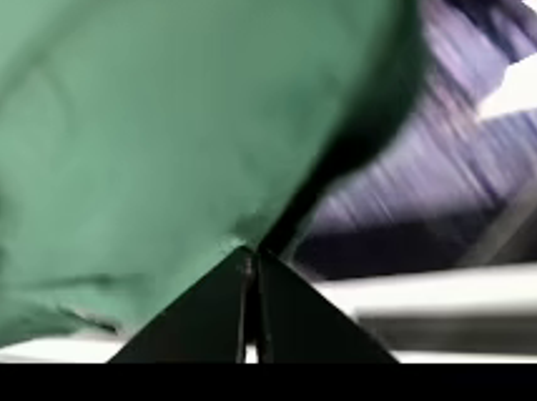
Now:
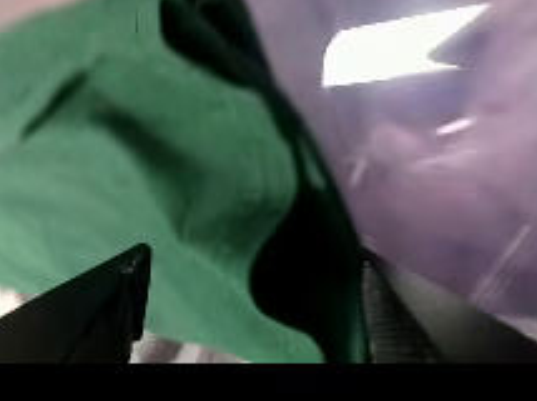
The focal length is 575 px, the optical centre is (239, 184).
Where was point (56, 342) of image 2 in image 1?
on the gripper
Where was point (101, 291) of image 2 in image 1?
on the gripper
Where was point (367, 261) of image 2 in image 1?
on the gripper
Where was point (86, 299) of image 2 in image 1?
on the gripper
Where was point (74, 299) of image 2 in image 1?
on the gripper
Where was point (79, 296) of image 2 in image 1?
on the gripper
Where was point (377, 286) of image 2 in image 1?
on the gripper
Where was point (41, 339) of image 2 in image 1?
on the gripper
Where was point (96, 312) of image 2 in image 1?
on the gripper
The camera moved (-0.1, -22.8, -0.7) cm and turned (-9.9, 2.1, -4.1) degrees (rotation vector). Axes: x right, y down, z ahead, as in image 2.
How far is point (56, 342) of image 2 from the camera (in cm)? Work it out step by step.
Same point in image 1: it moves with the camera, so can't triangulate
Depth ≈ 12.5 cm
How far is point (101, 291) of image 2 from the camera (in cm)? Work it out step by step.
Same point in image 1: it moves with the camera, so can't triangulate
Depth ≈ 14.8 cm
